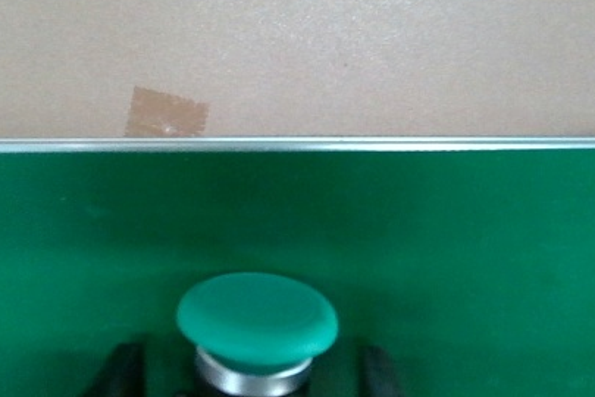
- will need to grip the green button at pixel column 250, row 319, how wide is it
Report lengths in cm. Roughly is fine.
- around 4 cm
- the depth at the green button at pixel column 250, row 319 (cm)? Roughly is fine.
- around 14 cm
